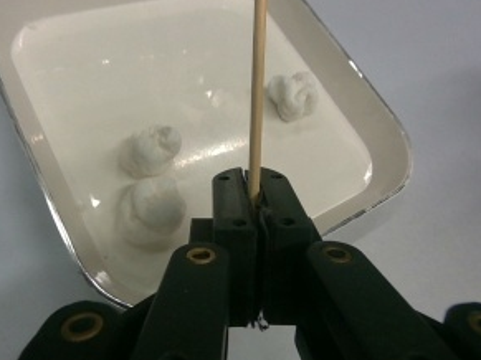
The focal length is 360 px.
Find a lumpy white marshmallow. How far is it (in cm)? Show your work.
Location: (291, 91)
Endpoints: (273, 101), (316, 91)
Size in pixels = √((316 - 273)² + (101 - 91)²) = 44 px
Actual size ≈ 2.0 cm
Distance = focal length × actual size / size in pixels = 360 × 2.0 / 44 = 16.4 cm
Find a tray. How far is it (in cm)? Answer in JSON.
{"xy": [116, 60], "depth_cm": 16.2}
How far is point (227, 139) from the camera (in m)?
0.159
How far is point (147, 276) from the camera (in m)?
0.127
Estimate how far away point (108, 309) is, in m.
0.062
